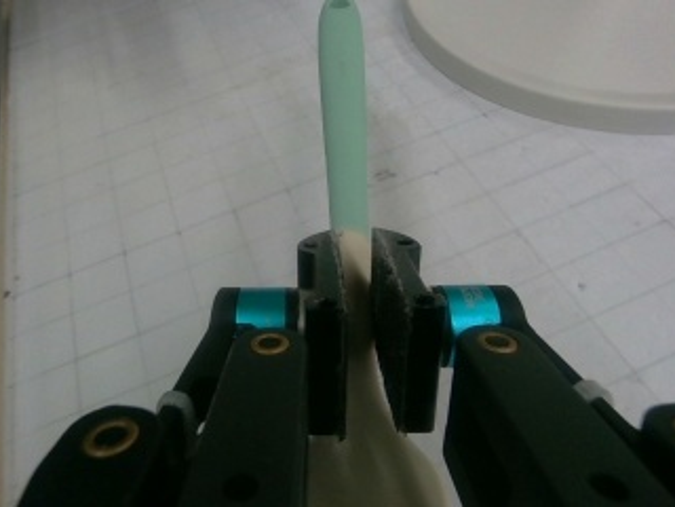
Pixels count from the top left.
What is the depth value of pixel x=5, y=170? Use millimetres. About 217 millimetres from the camera.
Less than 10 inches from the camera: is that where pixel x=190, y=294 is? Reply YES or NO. YES
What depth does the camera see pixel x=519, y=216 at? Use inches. Close to 6.9 inches.
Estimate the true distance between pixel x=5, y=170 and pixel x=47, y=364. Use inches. ~4.6 inches
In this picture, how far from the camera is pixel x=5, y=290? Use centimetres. About 17.7 centimetres.
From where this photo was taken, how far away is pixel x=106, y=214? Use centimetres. It's about 19.5 centimetres away.
